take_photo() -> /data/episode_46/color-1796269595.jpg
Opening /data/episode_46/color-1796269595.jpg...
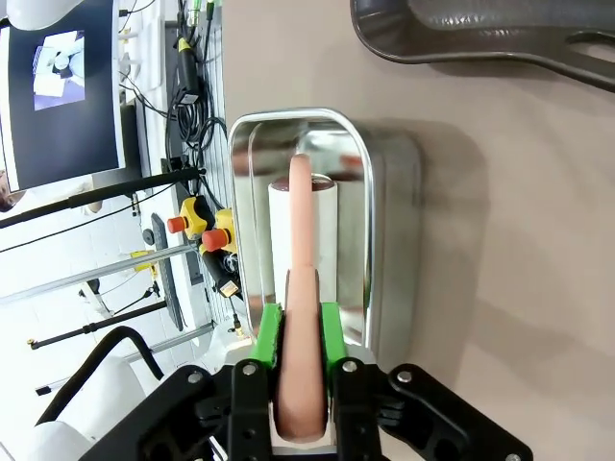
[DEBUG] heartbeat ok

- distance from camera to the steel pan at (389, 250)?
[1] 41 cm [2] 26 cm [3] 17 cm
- 3
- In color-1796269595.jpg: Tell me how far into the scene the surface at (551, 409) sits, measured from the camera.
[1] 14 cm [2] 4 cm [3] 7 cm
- 1
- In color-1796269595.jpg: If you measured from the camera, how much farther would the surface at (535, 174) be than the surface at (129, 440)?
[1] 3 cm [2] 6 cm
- 2
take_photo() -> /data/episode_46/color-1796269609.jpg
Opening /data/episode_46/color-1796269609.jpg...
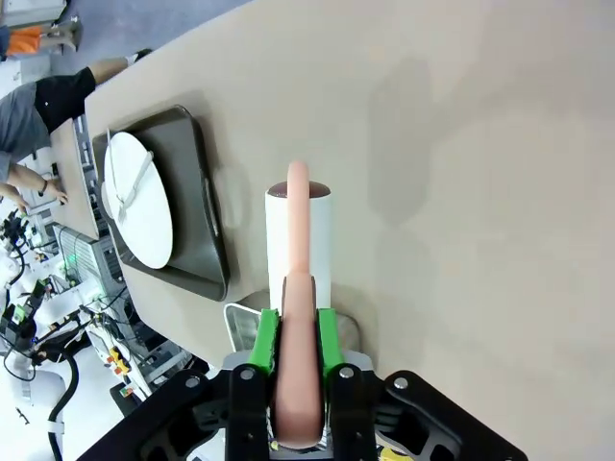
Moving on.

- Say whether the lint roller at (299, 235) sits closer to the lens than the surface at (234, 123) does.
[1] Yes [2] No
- 1
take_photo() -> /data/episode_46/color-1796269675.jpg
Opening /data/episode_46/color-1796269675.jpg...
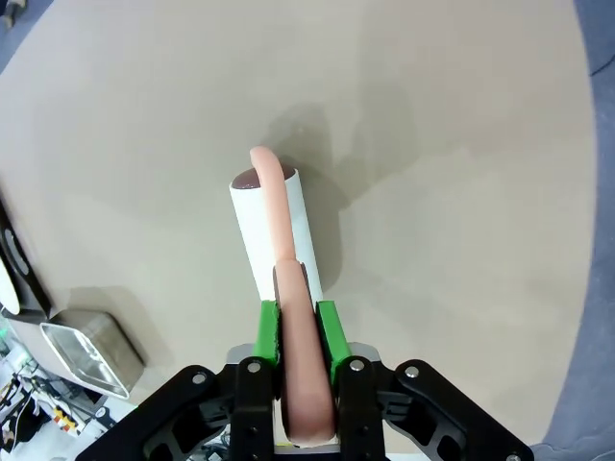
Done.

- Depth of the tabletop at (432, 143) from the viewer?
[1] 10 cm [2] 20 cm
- 2
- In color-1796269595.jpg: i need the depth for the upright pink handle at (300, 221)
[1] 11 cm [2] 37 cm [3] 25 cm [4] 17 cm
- 4
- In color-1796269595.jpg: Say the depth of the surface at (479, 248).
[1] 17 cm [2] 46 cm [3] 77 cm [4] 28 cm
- 1
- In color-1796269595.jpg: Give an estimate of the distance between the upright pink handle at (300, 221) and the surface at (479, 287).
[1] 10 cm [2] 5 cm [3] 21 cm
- 1
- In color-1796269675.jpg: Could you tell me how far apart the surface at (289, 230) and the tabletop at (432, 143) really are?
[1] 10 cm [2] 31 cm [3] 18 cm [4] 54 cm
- 1
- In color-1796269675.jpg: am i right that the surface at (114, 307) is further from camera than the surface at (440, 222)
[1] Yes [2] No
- 1
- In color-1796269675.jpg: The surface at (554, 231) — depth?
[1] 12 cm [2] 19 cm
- 2
